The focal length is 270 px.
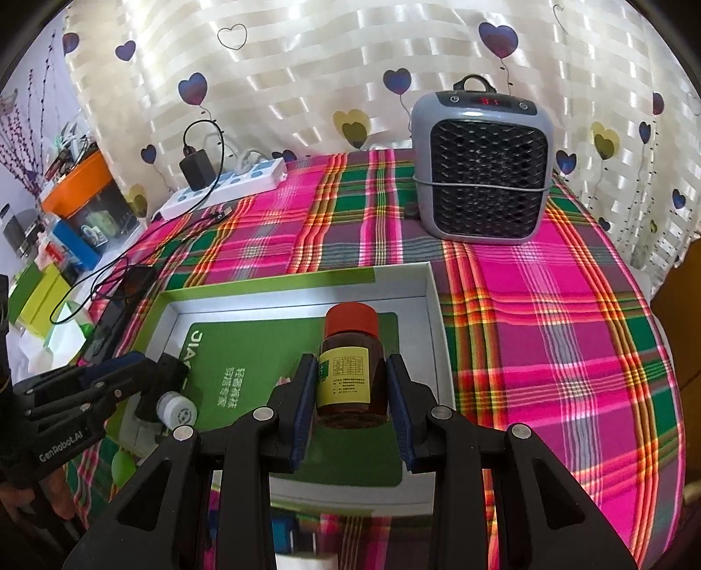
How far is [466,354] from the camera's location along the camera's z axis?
0.161 metres

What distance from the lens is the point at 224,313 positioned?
22.1 centimetres

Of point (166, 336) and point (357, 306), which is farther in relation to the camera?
point (166, 336)

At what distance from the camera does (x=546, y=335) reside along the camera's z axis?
15.4 centimetres

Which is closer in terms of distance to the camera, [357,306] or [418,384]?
[418,384]

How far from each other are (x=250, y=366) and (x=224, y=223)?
9.24 inches

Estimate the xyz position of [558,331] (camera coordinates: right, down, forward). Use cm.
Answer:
(15.4, 2.7, 15.3)

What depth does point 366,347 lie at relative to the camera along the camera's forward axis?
4.37 inches

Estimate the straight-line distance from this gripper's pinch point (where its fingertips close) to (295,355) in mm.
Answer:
67

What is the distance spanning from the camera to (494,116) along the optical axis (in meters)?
0.134

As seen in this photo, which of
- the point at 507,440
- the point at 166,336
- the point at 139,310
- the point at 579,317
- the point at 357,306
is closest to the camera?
the point at 507,440

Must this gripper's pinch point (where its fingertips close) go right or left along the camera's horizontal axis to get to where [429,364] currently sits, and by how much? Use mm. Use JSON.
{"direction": "right", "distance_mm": 50}

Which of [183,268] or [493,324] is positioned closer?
[493,324]

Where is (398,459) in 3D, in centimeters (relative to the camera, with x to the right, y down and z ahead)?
(2.8, 9.2, 12.7)

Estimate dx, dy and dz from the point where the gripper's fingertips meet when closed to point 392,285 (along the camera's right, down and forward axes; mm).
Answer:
(29, -43, 58)

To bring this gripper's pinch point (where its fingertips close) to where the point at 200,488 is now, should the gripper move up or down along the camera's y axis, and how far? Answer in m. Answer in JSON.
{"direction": "down", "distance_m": 0.019}

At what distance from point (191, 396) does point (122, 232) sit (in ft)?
1.623

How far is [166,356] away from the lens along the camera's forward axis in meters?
0.177

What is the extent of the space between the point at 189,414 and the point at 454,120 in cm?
27.3

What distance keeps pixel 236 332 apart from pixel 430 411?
174mm

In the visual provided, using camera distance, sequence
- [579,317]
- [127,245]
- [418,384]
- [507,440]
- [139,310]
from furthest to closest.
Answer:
[127,245], [139,310], [579,317], [418,384], [507,440]

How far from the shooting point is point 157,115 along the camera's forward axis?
0.348 metres

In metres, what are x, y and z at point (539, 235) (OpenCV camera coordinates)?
(0.192, -0.059, 0.219)

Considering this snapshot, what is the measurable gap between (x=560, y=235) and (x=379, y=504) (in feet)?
0.945

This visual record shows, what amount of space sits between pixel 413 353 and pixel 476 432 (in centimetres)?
10.2

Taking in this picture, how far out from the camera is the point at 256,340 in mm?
197

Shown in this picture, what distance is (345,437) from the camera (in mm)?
141
